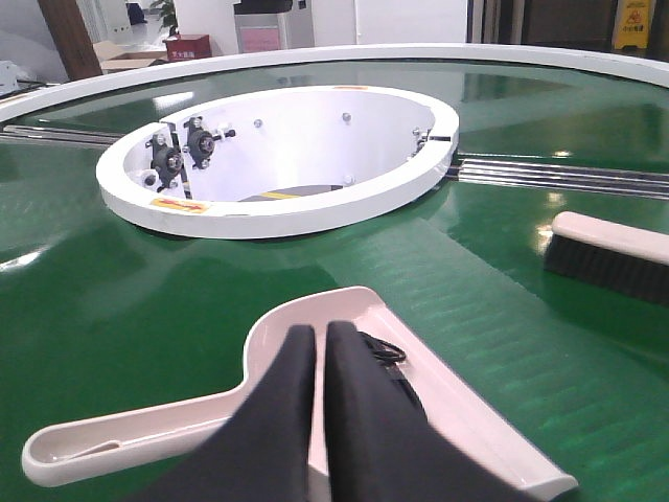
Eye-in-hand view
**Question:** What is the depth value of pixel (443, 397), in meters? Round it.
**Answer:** 0.39 meters

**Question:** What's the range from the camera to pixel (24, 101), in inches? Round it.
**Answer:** 50 inches

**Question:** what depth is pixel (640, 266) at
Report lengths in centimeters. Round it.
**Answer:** 48 centimeters

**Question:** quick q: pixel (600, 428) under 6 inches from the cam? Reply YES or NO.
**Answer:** NO

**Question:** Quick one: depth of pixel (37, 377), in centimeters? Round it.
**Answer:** 44 centimeters

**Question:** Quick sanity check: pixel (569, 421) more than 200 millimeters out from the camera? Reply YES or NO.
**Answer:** YES

